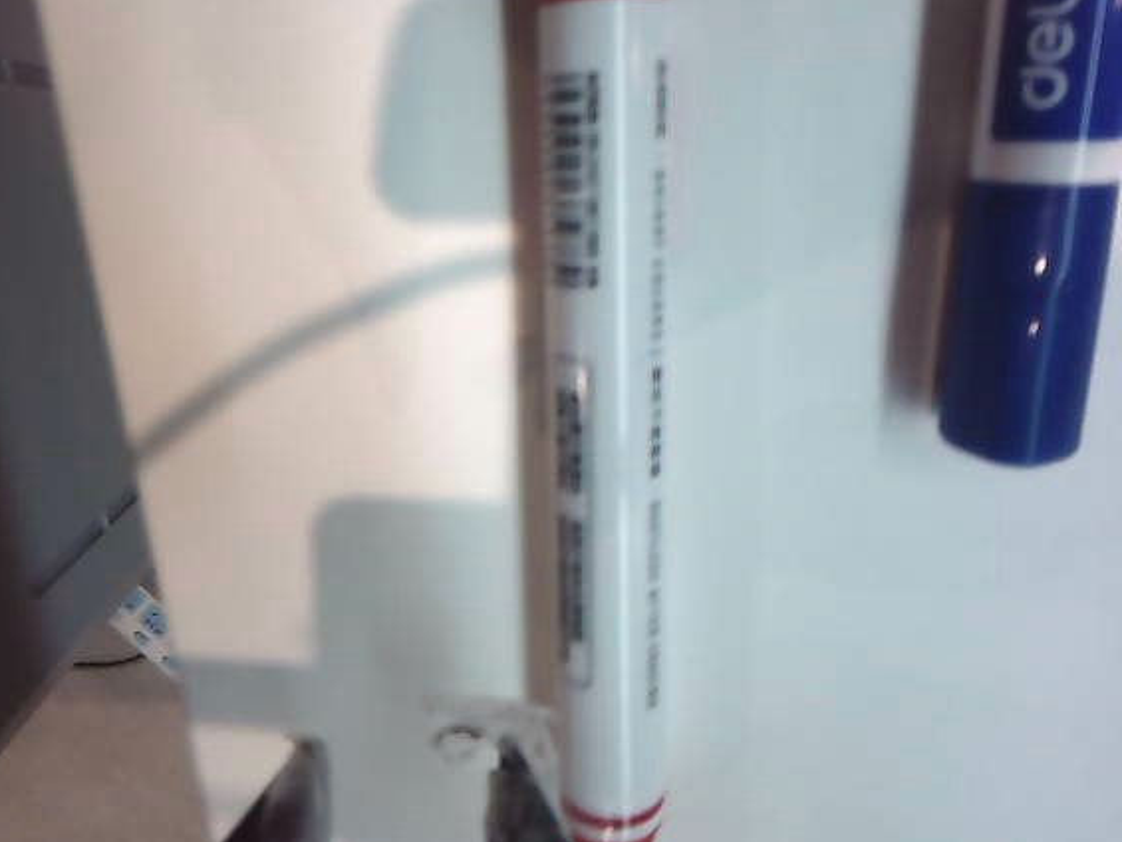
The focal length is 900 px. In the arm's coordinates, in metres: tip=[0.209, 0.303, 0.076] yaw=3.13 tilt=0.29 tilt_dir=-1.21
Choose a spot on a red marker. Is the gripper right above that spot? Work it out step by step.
Red marker: pixel (602, 374)
Spot straight below the gripper: (474, 559)
Gap right in the image: about 0.018 m
Gap up in the image: about 0.035 m
Image right, in the arm's axes = (cos(yaw), sin(yaw)) = (cos(3.13), sin(3.13)) = (-1.000, 0.012)
Image up, in the arm's axes = (-sin(yaw), cos(yaw)) = (-0.012, -1.000)
Move = gap right * image right + gap up * image up = 0.018 * (-1.000, 0.012) + 0.035 * (-0.012, -1.000) = (-0.018, -0.035) m
Target = tip + move = (0.209, 0.303) + (-0.018, -0.035) = (0.191, 0.268) m
Distance to move = sqrt((-0.018)^2 + (-0.035)^2) = 0.039 m
Lined up (within 0.02 m)? 0.039 >= 0.02, so no
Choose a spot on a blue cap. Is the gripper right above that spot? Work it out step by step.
Blue cap: pixel (1043, 213)
Spot straight below the gripper: (474, 559)
Gap right in the image: about 0.064 m
Gap up in the image: about 0.055 m
Image right, in the arm's axes = (cos(yaw), sin(yaw)) = (cos(3.13), sin(3.13)) = (-1.000, 0.012)
Image up, in the arm's axes = (-sin(yaw), cos(yaw)) = (-0.012, -1.000)
Move = gap right * image right + gap up * image up = 0.064 * (-1.000, 0.012) + 0.055 * (-0.012, -1.000) = (-0.065, -0.054) m
Target = tip + move = (0.209, 0.303) + (-0.065, -0.054) = (0.144, 0.249) m
Distance to move = sqrt((-0.065)^2 + (-0.054)^2) = 0.085 m
Lined up (within 0.02 m)? 0.085 >= 0.02, so no
